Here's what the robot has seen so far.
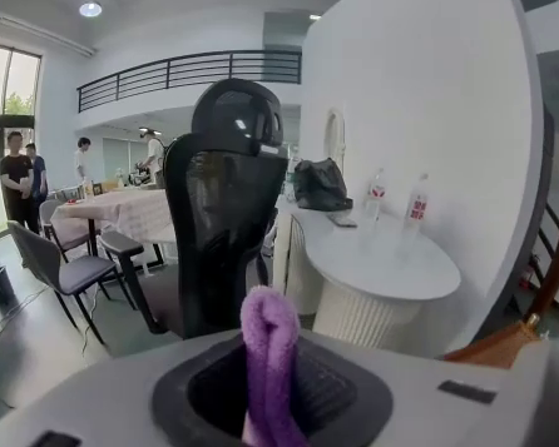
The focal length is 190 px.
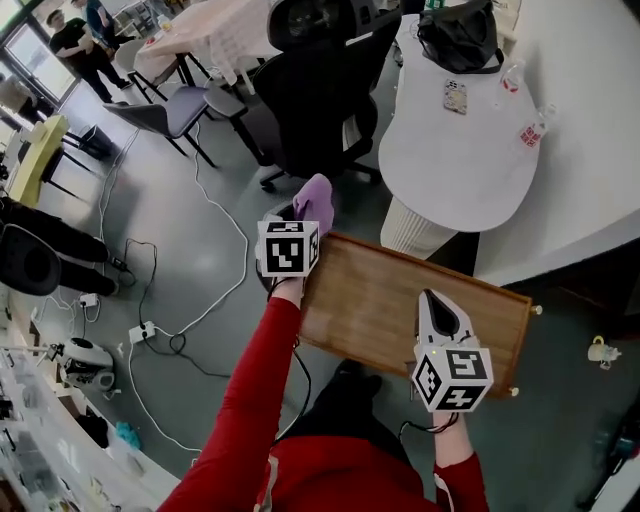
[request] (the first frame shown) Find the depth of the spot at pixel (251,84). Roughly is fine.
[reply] 39 cm
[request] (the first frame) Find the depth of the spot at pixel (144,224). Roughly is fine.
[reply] 117 cm
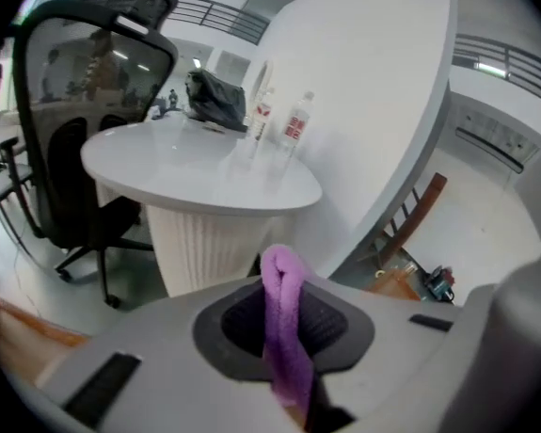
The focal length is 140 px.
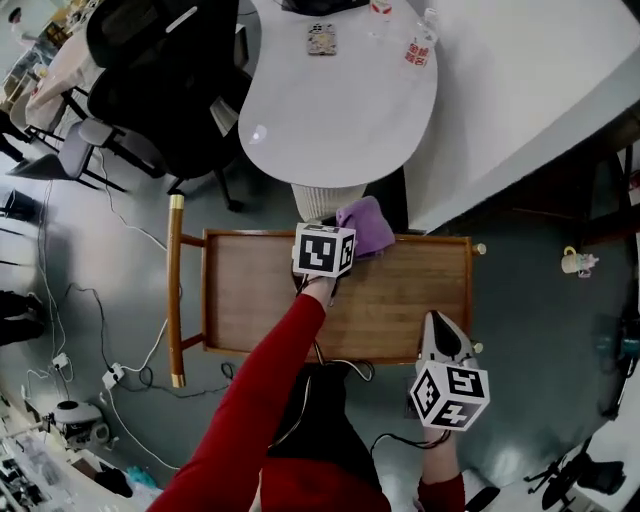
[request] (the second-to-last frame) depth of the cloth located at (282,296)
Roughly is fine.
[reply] 9 cm
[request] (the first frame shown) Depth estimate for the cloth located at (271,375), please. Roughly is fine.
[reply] 8 cm
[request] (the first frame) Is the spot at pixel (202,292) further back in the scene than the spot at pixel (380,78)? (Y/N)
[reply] N
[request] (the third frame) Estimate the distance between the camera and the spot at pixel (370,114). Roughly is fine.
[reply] 31 cm
